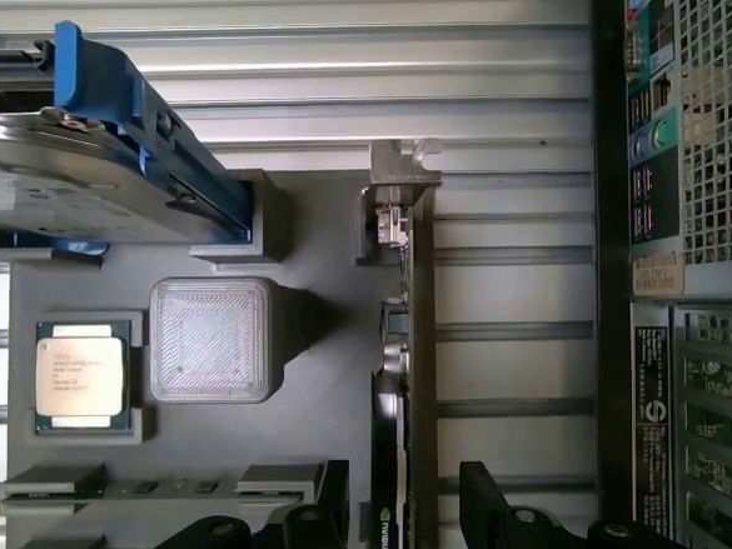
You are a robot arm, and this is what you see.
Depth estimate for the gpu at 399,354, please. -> 17.7 cm
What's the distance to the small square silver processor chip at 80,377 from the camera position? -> 22.8 cm
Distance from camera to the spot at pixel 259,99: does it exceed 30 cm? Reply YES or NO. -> NO
